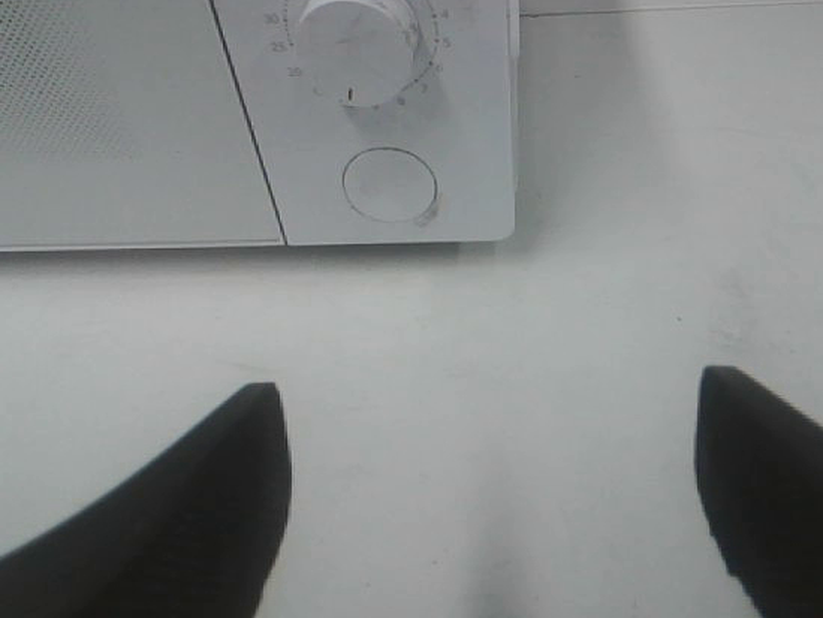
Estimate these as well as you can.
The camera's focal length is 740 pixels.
Taken left-right from the claw, the white dial knob is located 34 millimeters to the left.
In the gripper frame, the white dial knob's up/down displacement from the approach line is 48 millimeters up.
In the pointing direction, the distance still to close between the jaws and the white dial knob is 129 millimeters.
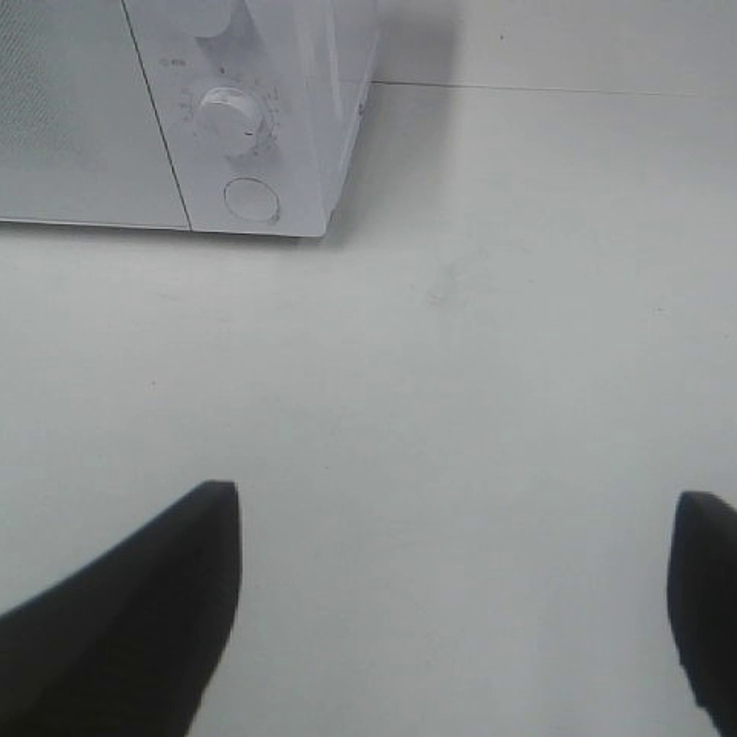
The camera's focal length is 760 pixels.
Taken left-right from the claw, the white dial knob at x=229, y=118 is located 128 millimeters to the left.
In the gripper frame, the white dial knob at x=229, y=118's up/down displacement from the approach line is 33 millimeters up.
In the pointing direction, the distance still to close between the jaws and the white dial knob at x=229, y=118 is 364 millimeters.
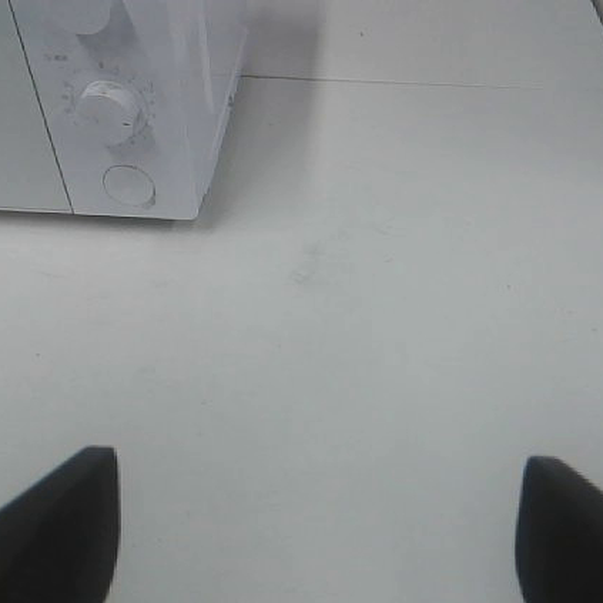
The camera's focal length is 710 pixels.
Taken left-right from the claw, the white dial knob at x=109, y=107 is located 128 millimeters to the left.
In the gripper frame, the white dial knob at x=109, y=107's up/down displacement from the approach line is 34 millimeters up.
In the pointing direction, the distance still to close between the jaws and the white dial knob at x=109, y=107 is 363 millimeters.
